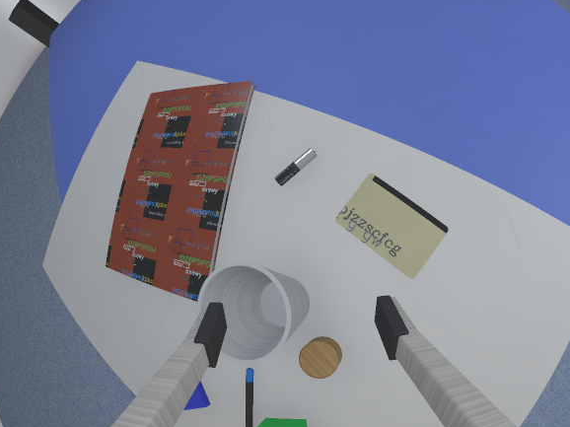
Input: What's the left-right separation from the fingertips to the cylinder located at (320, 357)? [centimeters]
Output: 1.8 cm to the right
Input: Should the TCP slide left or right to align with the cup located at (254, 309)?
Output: left
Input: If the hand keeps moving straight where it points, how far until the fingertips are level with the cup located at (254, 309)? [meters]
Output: 0.109 m
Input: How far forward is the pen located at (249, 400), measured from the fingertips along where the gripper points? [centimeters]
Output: 7.3 cm
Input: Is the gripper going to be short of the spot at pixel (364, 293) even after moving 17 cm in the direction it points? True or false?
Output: false
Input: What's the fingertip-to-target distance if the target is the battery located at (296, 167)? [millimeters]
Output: 169 mm
